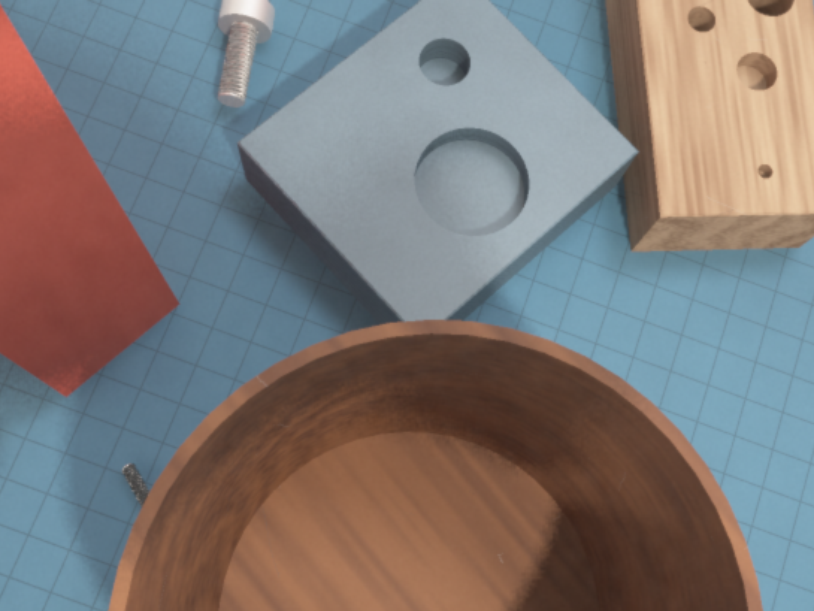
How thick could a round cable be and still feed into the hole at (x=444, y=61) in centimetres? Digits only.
1.4
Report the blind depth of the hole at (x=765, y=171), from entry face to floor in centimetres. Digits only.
0.4
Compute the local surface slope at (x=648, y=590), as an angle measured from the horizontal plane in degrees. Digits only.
87
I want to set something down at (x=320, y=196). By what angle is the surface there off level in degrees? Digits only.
0
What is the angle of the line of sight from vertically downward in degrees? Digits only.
16
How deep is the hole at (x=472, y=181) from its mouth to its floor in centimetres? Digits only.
0.7
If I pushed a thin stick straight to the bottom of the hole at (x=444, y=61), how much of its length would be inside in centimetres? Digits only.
1.0
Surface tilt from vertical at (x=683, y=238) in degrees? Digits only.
0
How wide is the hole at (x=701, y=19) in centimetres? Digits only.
0.8
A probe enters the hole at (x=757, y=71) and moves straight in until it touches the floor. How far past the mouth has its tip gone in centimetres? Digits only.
0.7
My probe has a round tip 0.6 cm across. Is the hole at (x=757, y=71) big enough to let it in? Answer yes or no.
Yes.
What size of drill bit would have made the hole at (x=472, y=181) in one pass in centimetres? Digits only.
3.1
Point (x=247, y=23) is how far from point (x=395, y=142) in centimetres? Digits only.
6.0
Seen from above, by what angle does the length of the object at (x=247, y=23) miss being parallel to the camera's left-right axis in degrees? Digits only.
82
